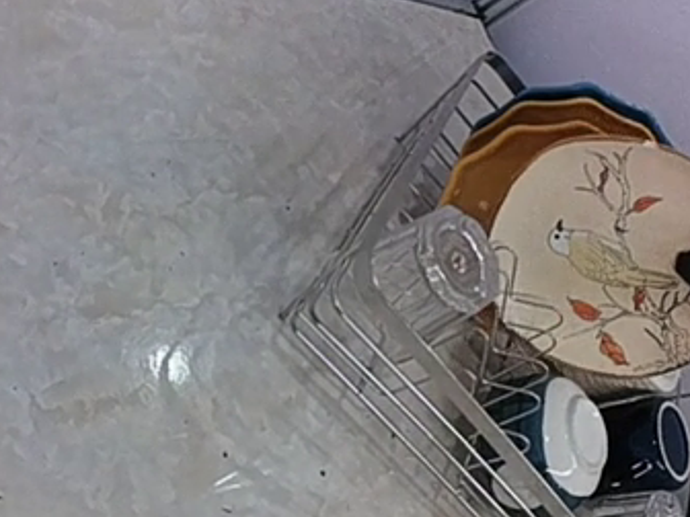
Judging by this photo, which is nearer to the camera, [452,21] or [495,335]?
[495,335]

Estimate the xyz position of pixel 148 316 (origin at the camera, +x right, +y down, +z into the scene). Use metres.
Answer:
(-0.111, 0.033, 0.401)

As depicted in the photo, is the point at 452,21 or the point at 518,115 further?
the point at 452,21

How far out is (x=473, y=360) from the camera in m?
0.58

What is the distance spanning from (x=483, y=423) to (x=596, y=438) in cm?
16.4

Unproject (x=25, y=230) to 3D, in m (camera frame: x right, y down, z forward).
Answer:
(-0.172, -0.017, 0.367)

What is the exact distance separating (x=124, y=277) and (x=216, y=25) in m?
0.23

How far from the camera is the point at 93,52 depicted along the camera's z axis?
44.3cm

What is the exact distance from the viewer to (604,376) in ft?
1.73

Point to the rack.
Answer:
(446,407)

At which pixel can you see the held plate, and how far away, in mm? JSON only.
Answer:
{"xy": [610, 253], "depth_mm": 507}

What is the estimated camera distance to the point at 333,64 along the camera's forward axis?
609 millimetres

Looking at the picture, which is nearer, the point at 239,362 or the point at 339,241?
the point at 239,362

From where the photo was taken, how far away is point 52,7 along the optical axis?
0.43 meters

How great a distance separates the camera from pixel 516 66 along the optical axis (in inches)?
35.88

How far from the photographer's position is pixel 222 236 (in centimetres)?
46.0

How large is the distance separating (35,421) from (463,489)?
322 mm

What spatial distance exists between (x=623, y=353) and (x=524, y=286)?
0.09 metres

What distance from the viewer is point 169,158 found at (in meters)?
0.45
